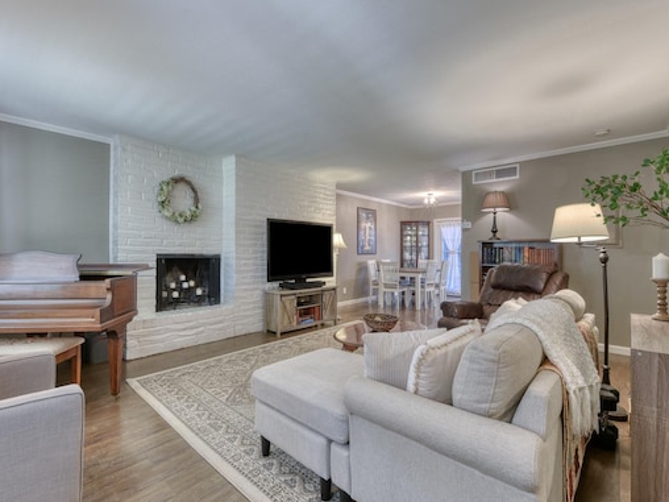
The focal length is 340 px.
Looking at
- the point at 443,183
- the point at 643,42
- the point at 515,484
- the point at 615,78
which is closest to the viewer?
the point at 515,484

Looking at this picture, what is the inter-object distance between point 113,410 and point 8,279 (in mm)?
1215

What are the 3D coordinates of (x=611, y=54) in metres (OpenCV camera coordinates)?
(1.72, -1.23, 2.16)

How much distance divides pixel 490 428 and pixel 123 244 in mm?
3763

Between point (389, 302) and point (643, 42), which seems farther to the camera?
point (389, 302)

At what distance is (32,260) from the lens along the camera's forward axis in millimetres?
2427

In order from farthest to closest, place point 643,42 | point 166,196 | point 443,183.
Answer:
point 443,183
point 166,196
point 643,42

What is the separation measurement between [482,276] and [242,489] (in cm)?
412

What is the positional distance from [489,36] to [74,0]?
2.20 meters

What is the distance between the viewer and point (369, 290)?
752cm

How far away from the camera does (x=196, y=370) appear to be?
3112mm

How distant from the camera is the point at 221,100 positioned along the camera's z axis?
2719mm

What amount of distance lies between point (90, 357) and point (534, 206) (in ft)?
17.9

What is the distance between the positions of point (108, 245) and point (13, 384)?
2305 mm

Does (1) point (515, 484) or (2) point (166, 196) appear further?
(2) point (166, 196)

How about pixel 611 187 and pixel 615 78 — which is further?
pixel 615 78

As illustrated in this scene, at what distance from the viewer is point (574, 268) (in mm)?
4201

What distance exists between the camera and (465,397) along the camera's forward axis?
1180mm

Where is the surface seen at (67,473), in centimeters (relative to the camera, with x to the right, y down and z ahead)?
(-101, 84, 124)

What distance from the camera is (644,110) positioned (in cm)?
304

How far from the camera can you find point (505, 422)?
1150mm

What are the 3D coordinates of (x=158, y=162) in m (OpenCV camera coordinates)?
(-2.06, -1.03, 3.80)

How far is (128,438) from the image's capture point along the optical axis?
2.03m
